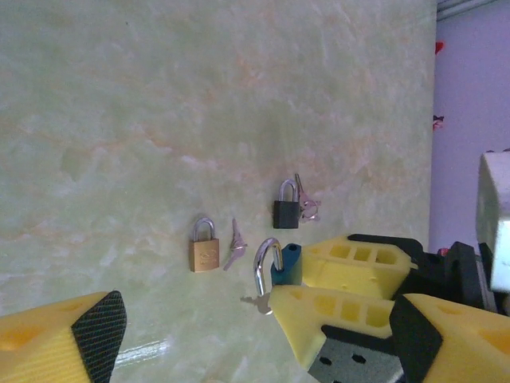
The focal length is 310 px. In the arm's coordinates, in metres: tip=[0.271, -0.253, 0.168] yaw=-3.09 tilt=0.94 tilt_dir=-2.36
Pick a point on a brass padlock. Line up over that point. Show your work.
Brass padlock: at (205, 248)
Where the gripper would land: (93, 245)
Offset right in the image ≈ 0.081 m
Offset up in the image ≈ -0.007 m
Image right, in the arm's axes = (cos(yaw), sin(yaw)) = (cos(-3.09), sin(-3.09)) = (-0.999, -0.052)
Image up, in the arm's axes = (-sin(yaw), cos(yaw)) = (0.052, -0.999)
Move = offset right * image right + offset up * image up = 0.081 * (-0.999, -0.052) + (-0.007) * (0.052, -0.999) = (-0.081, 0.003) m
Goal = tip + move = (0.271, -0.253) + (-0.081, 0.003) = (0.190, -0.250) m
Length of the move = sqrt((-0.081)^2 + 0.003^2) = 0.081 m
Lined up to begin with (within 0.02 m)? 0.081 >= 0.02, so no
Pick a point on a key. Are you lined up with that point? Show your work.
Key: at (235, 246)
Where the gripper would land: (93, 245)
Offset right in the image ≈ 0.118 m
Offset up in the image ≈ -0.009 m
Image right, in the arm's axes = (cos(yaw), sin(yaw)) = (cos(-3.09), sin(-3.09)) = (-0.999, -0.052)
Image up, in the arm's axes = (-sin(yaw), cos(yaw)) = (0.052, -0.999)
Move = offset right * image right + offset up * image up = 0.118 * (-0.999, -0.052) + (-0.009) * (0.052, -0.999) = (-0.118, 0.003) m
Goal = tip + move = (0.271, -0.253) + (-0.118, 0.003) = (0.153, -0.250) m
Length of the move = sqrt((-0.118)^2 + 0.003^2) = 0.118 m
Lined up (within 0.02 m)? 0.118 >= 0.02, so no
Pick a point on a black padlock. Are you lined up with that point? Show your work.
Black padlock: at (287, 211)
Where the gripper would land: (93, 245)
Offset right in the image ≈ 0.176 m
Offset up in the image ≈ 0.023 m
Image right, in the arm's axes = (cos(yaw), sin(yaw)) = (cos(-3.09), sin(-3.09)) = (-0.999, -0.052)
Image up, in the arm's axes = (-sin(yaw), cos(yaw)) = (0.052, -0.999)
Move = offset right * image right + offset up * image up = 0.176 * (-0.999, -0.052) + 0.023 * (0.052, -0.999) = (-0.175, -0.032) m
Goal = tip + move = (0.271, -0.253) + (-0.175, -0.032) = (0.096, -0.285) m
Length of the move = sqrt((-0.175)^2 + (-0.032)^2) = 0.178 m
Lined up (within 0.02 m)? 0.178 >= 0.02, so no
